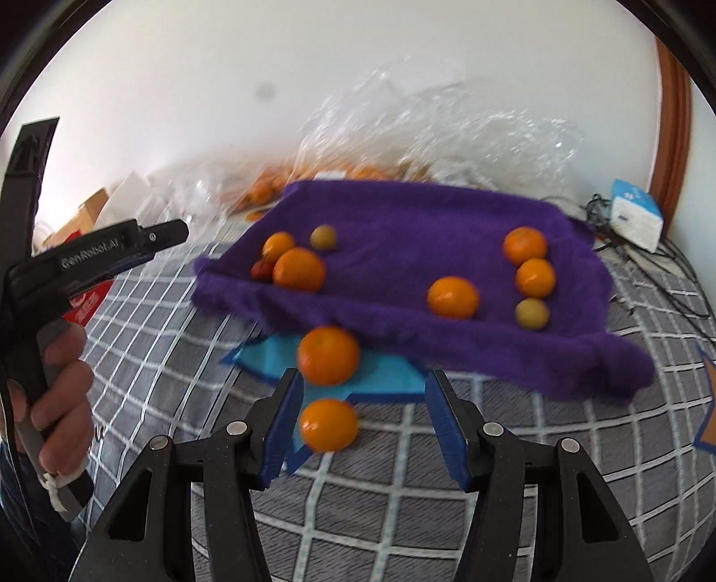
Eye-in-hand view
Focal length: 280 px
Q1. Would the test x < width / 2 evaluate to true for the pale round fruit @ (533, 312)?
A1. no

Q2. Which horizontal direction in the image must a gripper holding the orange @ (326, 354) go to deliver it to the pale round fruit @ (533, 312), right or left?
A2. right

